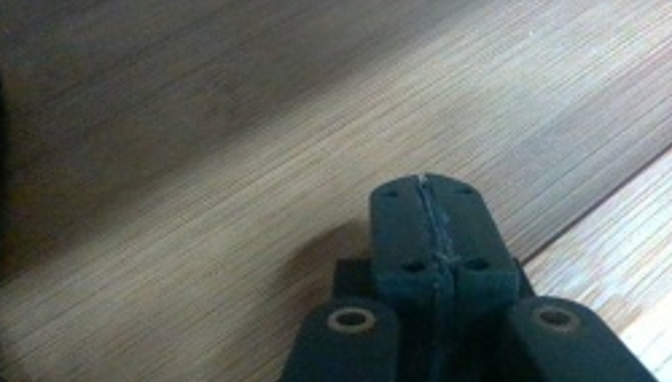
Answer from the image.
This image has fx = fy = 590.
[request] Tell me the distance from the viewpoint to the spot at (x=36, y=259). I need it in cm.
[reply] About 12.0 cm.
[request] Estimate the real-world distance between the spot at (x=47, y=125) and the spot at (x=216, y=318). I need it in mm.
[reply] ~66 mm
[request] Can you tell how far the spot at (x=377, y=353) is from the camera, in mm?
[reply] It's about 64 mm away.
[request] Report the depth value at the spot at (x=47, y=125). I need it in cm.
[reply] It's 14.0 cm away.
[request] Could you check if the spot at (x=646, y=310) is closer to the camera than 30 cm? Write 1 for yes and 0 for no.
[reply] 1
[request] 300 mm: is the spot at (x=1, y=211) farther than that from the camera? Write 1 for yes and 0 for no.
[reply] 0
